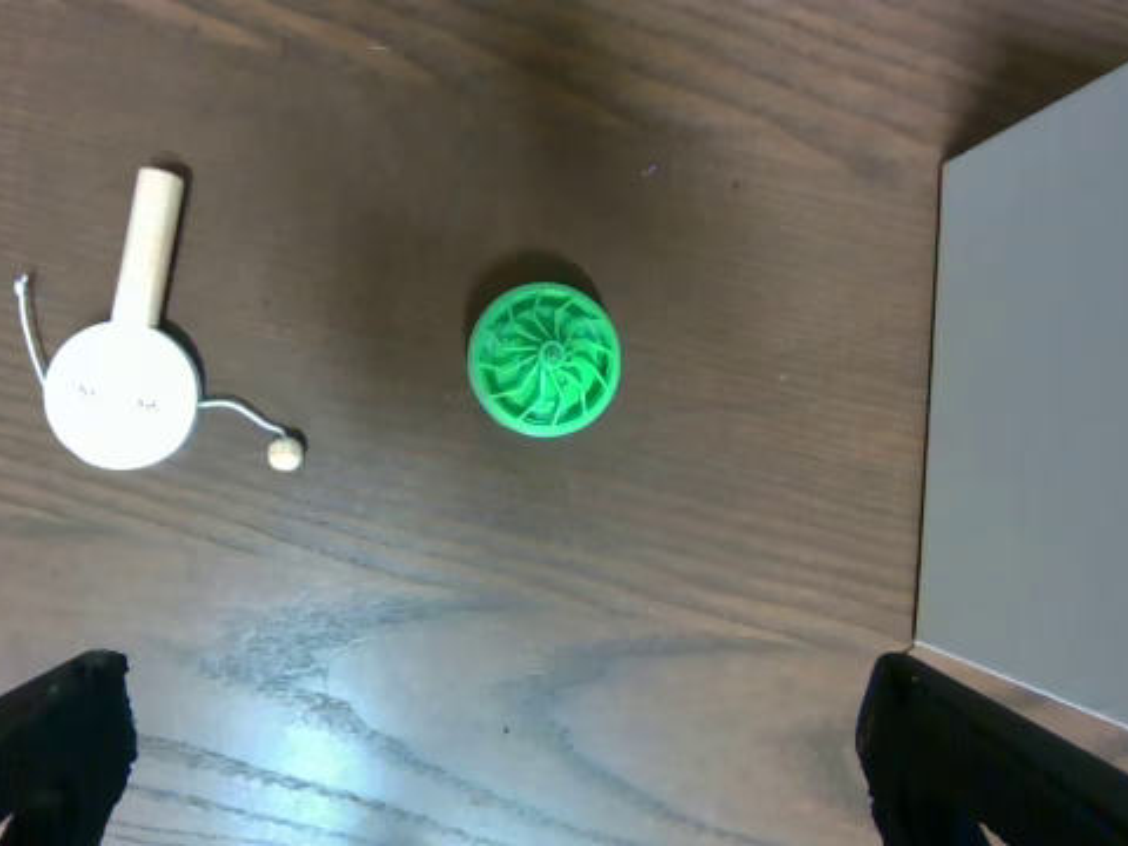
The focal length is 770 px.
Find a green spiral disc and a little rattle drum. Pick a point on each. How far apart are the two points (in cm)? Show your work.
Green spiral disc: pixel (544, 344), depth ≈ 25.2 cm
Little rattle drum: pixel (121, 384), depth ≈ 25.8 cm
Gap across the image ≈ 14.4 cm
Depth gap = 25.8 - 25.2 = 0.6 cm
Distance = √(gap across the image² + depth gap²) = √(14.4² + 0.6²) = 14.4 cm
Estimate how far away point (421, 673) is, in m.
0.274
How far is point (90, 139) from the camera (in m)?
0.270
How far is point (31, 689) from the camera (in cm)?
8.0
